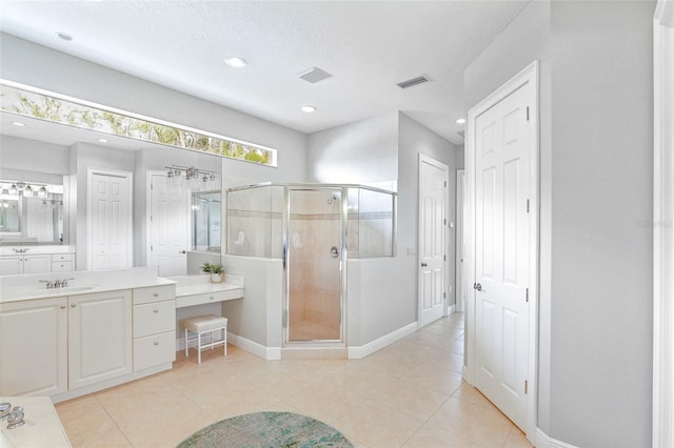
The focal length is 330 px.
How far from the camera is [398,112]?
13.3 ft

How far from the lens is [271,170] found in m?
4.53

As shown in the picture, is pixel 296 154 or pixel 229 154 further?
pixel 296 154

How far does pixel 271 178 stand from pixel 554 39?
3.42 meters

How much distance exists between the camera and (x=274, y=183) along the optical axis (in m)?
3.58

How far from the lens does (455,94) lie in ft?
11.6

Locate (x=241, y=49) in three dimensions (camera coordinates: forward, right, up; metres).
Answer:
(2.69, -0.79, 1.44)

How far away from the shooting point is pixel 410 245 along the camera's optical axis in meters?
4.29

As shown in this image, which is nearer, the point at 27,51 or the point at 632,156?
the point at 632,156

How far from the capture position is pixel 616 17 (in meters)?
1.81

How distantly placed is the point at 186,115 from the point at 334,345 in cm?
298

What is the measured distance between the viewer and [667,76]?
1.61m

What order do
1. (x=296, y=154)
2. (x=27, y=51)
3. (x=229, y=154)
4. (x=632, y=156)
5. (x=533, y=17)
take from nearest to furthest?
(x=632, y=156), (x=533, y=17), (x=27, y=51), (x=229, y=154), (x=296, y=154)

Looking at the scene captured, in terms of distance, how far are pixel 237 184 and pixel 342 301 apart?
1.94 m

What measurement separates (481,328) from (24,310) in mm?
3476

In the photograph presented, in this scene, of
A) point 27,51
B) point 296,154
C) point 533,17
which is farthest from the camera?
point 296,154

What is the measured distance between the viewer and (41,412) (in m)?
1.73

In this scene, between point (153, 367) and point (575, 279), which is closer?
point (575, 279)

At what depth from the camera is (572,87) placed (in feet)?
6.26

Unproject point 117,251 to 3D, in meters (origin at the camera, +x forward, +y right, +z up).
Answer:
(3.01, -2.03, -0.26)

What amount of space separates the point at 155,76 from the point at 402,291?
3.61m

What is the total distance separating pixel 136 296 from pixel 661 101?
3.83 m

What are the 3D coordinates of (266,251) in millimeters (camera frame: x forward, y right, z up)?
(3619, -779, -310)
